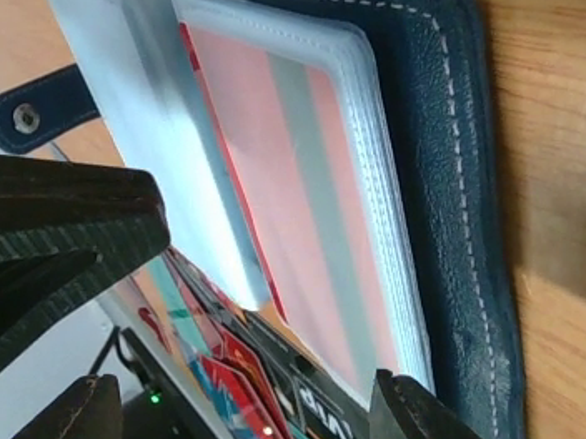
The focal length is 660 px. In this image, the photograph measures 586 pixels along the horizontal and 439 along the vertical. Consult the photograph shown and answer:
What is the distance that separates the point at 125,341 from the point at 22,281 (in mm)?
512

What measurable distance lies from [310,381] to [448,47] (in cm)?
15.8

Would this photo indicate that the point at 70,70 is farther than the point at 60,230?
Yes

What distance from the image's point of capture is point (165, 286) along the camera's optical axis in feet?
1.112

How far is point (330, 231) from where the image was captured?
12.0 centimetres

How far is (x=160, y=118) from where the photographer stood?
0.159 metres

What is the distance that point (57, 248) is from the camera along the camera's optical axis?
0.411 ft

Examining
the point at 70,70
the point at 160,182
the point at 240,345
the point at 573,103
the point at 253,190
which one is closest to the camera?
the point at 573,103

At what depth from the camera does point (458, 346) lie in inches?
4.69

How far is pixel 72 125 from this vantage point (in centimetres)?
21.7

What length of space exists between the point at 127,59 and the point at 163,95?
0.013 metres

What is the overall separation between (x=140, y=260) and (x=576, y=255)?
8.6 centimetres

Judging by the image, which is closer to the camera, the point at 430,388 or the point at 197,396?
the point at 430,388

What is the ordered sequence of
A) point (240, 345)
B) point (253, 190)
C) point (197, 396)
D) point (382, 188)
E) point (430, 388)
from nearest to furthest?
point (382, 188) → point (430, 388) → point (253, 190) → point (240, 345) → point (197, 396)

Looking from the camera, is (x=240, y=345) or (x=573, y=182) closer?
(x=573, y=182)

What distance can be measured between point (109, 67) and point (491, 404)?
12.0 cm

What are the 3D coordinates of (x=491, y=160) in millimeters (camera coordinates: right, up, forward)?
(26, 8, 89)

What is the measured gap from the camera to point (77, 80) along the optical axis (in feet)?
0.697

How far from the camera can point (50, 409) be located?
0.078 meters

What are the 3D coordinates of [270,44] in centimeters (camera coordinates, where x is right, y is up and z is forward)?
(-0.4, 2.8, 10.2)

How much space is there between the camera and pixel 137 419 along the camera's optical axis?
53.5cm

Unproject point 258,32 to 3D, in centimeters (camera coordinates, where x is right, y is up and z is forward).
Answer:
(-0.6, 3.0, 10.4)

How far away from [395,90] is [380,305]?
0.042m
